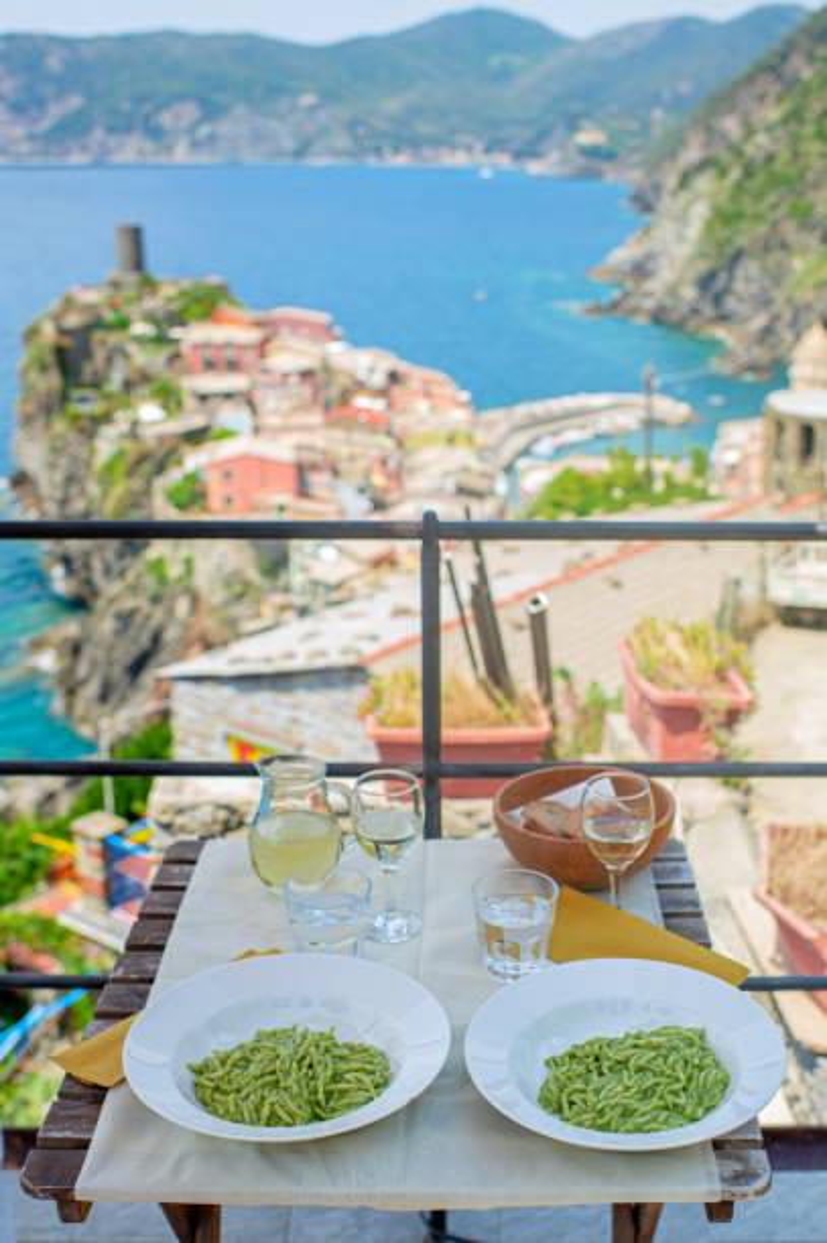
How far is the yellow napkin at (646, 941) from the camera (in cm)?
117.3
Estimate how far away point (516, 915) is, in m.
1.138
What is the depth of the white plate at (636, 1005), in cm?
103.1
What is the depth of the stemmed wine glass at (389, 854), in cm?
124.8
